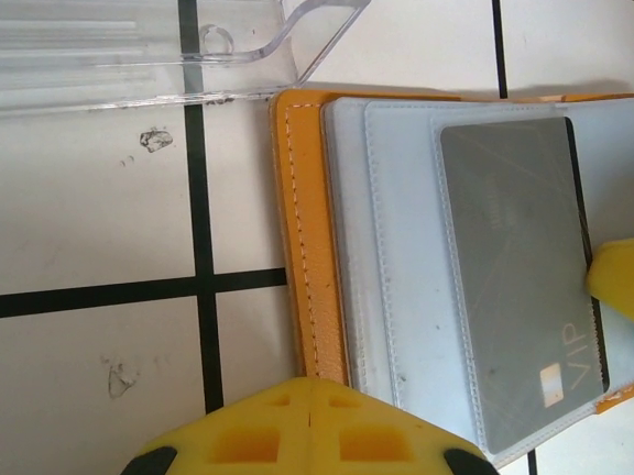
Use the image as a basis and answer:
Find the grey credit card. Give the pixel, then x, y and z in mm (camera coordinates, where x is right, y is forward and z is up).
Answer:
(521, 273), at (56, 120, -10)

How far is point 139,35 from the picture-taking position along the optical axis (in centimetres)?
8.5

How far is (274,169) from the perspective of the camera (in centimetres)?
9.8

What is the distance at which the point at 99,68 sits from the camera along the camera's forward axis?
81 mm

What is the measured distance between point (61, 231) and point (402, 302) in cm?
7.2

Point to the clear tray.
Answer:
[317, 20]

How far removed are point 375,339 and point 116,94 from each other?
2.90 inches

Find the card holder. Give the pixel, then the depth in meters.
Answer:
[308, 251], 0.094 meters

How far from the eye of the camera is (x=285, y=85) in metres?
0.100

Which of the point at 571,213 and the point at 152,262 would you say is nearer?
the point at 152,262

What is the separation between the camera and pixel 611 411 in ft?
0.527

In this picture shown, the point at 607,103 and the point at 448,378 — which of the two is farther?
the point at 607,103

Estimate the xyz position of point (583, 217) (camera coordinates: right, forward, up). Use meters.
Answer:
(0.082, 0.136, 0.006)

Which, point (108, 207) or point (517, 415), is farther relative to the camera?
point (517, 415)

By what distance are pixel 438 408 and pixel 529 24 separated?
0.129 meters

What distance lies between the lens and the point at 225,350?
0.300 ft

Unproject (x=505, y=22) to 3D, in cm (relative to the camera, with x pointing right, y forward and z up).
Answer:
(6.1, 14.2, 7.0)

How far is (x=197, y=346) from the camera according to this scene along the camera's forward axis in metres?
0.089

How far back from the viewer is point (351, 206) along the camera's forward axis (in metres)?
0.096

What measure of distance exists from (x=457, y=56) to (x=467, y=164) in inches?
1.57
